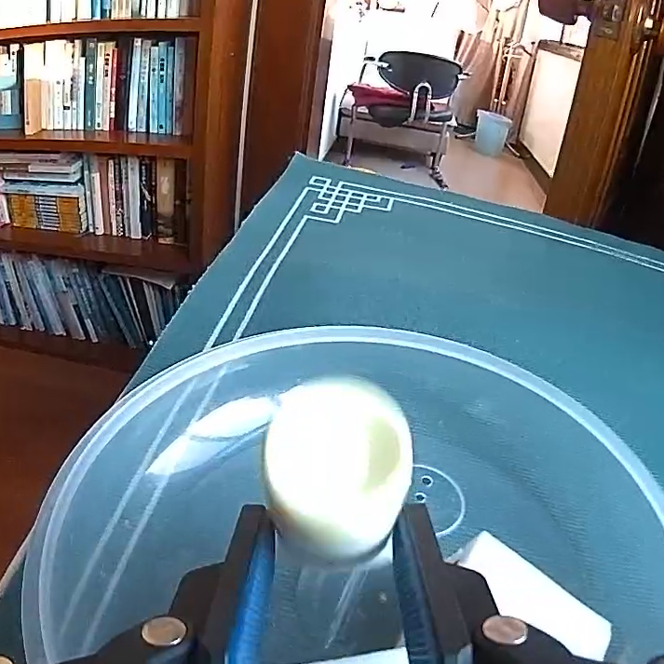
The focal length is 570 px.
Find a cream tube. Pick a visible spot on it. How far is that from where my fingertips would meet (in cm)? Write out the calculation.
Where the fingertips would meet: at (329, 525), depth ≈ 13.1 cm
Cream tube: at (337, 484), depth ≈ 10.7 cm
Ahead = object depth − fingertip depth = 10.7 − 13.1 = -2.4 cm
Right of the fingertips ≈ 0.1 cm
Down from the fingertips ≈ -1.4 cm
Distance = √(ahead² + right² + down²) = √((-2.4)² + 0.1² + (-1.4)²) = 2.8 cm
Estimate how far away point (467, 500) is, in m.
0.223
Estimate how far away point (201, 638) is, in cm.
7.7
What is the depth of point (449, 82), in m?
2.494
